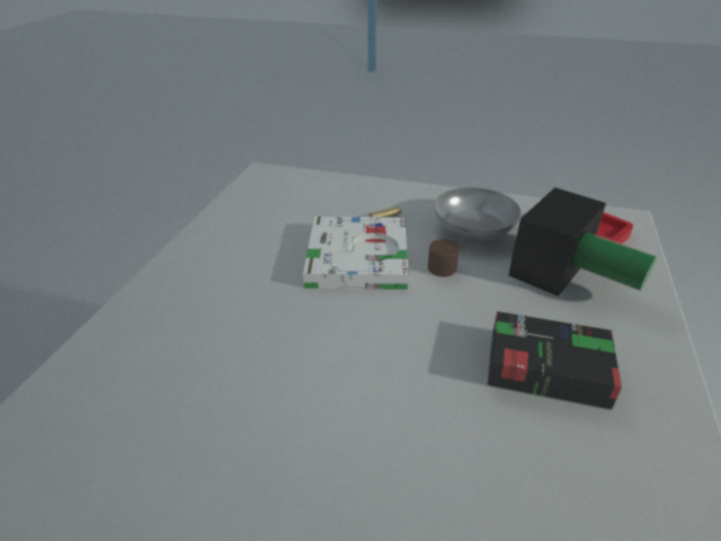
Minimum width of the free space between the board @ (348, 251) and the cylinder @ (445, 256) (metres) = 0.02
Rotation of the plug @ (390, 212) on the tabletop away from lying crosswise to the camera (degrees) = 26
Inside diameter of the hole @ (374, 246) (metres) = 0.05
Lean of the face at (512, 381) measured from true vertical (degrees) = 0
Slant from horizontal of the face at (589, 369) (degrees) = 0
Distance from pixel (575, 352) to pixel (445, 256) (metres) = 0.15
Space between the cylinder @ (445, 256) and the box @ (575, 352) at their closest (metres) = 0.09
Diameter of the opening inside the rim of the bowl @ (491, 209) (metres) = 0.09
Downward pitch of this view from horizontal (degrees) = 37
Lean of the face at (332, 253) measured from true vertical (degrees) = 90
